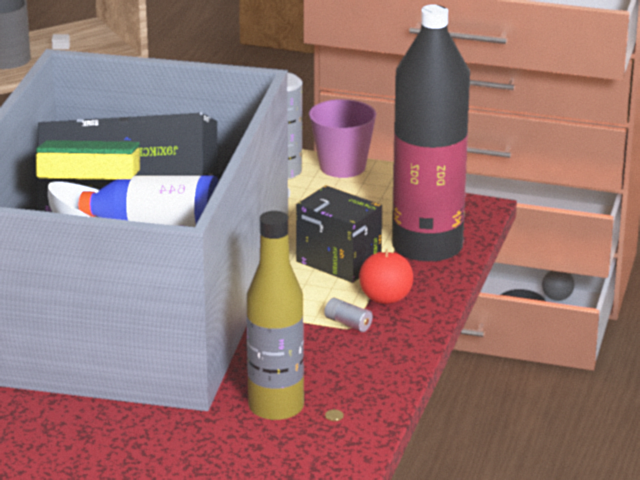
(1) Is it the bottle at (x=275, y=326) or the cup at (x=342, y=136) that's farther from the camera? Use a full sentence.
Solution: Between the bottle at (x=275, y=326) and the cup at (x=342, y=136), the more distant from the lens is the cup.
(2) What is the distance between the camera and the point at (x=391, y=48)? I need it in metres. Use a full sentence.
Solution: As far as I can tell, the point at (x=391, y=48) is 3.53 m from the camera.
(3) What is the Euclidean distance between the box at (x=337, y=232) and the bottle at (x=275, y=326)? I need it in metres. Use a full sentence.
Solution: The straight-line distance between the box at (x=337, y=232) and the bottle at (x=275, y=326) is 0.30 m.
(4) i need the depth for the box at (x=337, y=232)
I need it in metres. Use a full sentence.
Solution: The estimated depth of the box at (x=337, y=232) from the camera is 2.39 m.
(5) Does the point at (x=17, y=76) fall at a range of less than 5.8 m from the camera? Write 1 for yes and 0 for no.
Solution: 1
